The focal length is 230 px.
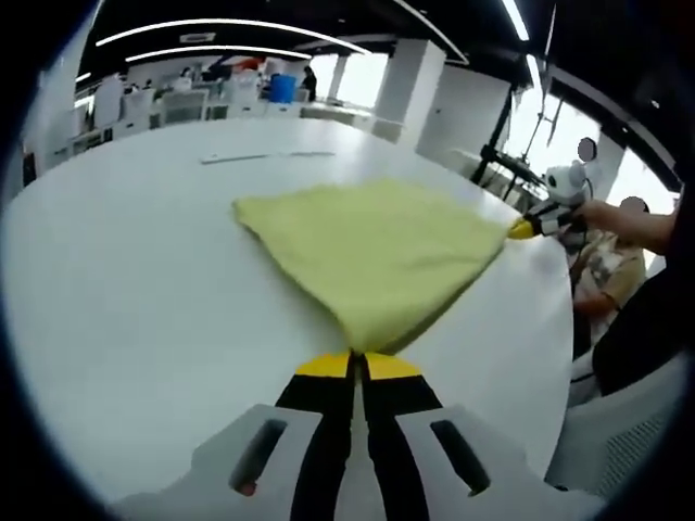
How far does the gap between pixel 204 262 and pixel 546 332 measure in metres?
0.351

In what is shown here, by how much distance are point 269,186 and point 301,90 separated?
3.406 metres

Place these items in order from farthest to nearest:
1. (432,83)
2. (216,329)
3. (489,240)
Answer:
(432,83)
(489,240)
(216,329)

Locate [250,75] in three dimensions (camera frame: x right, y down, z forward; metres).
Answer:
(-2.583, -4.398, 3.827)

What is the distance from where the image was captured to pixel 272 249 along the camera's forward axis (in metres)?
0.181

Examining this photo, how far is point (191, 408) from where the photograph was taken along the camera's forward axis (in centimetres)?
8.0

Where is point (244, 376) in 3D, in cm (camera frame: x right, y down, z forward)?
(-6.4, 6.8, 10.7)

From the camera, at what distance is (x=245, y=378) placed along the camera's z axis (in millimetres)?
106

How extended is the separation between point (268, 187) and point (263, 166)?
8.9cm

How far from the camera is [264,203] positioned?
238mm

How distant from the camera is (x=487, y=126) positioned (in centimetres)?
333.1

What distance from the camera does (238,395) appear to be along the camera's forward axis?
97mm

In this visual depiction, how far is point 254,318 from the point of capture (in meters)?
0.139

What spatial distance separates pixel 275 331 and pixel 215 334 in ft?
0.134

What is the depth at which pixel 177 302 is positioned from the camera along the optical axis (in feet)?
0.414

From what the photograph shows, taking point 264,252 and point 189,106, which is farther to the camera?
point 189,106

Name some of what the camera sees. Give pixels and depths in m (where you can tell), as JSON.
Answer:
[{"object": "blue bin", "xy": [282, 87], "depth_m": 1.878}, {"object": "seated person", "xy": [608, 271]}, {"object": "yellow cloth garment", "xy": [375, 244], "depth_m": 0.224}, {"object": "grey chair", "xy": [619, 433]}, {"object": "round white table", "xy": [131, 305]}]

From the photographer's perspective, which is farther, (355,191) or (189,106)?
(189,106)
